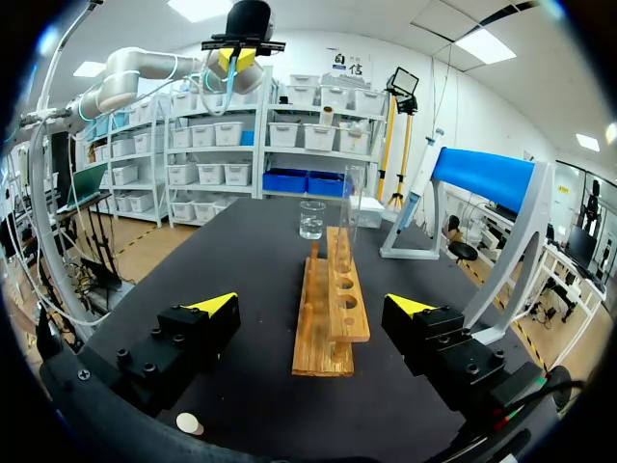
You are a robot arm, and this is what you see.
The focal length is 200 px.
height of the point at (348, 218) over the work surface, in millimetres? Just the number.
153
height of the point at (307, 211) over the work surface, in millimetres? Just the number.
71
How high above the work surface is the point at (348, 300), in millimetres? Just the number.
81
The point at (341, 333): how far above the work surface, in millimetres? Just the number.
86
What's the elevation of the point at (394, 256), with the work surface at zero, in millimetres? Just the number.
0
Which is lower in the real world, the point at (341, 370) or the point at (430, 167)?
point at (341, 370)
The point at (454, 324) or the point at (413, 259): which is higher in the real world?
point at (454, 324)
